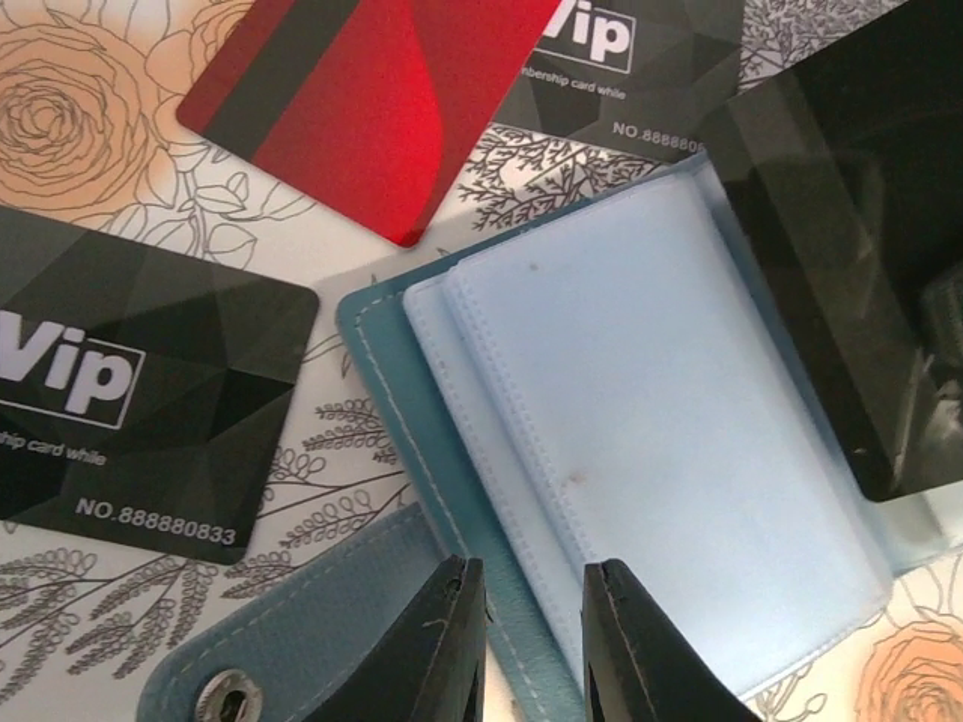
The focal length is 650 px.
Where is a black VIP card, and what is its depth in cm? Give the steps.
Location: (98, 352)
Opposite edges: (25, 524), (103, 234)
Apparent size = sqrt((103 - 25)**2 + (524 - 234)**2) = 300 px
Real size ~ 5.4 cm
Distance = focal length * real size / apparent size = 650 * 5.4 / 300 = 11.7 cm
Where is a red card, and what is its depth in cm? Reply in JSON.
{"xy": [351, 89], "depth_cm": 13.6}
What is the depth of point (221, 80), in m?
0.131
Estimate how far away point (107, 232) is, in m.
0.122
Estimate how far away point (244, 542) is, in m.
0.119
